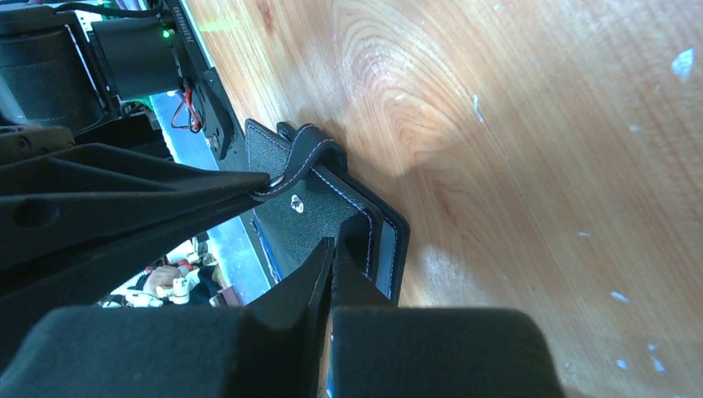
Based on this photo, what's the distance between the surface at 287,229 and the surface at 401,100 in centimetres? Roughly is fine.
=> 11 cm
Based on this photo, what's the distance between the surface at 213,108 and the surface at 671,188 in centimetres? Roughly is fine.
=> 29 cm
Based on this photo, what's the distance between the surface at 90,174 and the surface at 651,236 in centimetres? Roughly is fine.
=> 17 cm
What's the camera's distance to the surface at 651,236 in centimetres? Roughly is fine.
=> 7 cm
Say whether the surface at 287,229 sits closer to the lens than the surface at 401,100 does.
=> No
